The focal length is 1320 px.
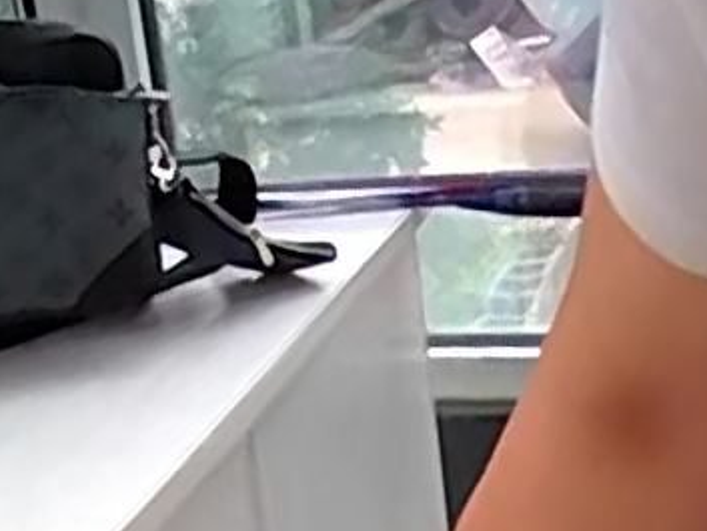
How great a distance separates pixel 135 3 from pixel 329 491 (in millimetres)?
549

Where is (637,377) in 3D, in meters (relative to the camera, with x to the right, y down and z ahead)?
(0.081, 0.032, 0.384)

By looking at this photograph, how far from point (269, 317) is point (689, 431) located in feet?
1.47

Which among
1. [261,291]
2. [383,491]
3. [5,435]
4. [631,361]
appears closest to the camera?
[631,361]

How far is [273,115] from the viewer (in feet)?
9.48

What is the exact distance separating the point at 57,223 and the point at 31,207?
0.02 meters

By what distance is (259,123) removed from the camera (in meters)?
2.87

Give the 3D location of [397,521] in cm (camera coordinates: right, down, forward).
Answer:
(3.3, 19.2, 99.1)

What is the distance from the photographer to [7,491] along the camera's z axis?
0.62 meters

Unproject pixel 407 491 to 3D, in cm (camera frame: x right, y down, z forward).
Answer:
(4.1, 17.2, 100.9)

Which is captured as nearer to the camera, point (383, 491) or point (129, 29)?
point (383, 491)

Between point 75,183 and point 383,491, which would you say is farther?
point 383,491

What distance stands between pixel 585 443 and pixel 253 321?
16.70 inches

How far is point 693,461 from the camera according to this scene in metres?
0.38

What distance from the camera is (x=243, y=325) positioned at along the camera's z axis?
794 mm

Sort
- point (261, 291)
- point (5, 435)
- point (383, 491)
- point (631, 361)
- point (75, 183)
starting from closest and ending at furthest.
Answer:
point (631, 361) < point (5, 435) < point (75, 183) < point (261, 291) < point (383, 491)

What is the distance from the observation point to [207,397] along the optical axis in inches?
27.13

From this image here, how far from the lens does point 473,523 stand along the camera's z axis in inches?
16.28

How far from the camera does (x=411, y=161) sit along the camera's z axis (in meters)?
2.76

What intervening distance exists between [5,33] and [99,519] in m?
0.32

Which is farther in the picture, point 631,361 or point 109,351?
point 109,351

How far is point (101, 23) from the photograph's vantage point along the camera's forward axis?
3.957 ft

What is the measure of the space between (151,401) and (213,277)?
0.19 metres
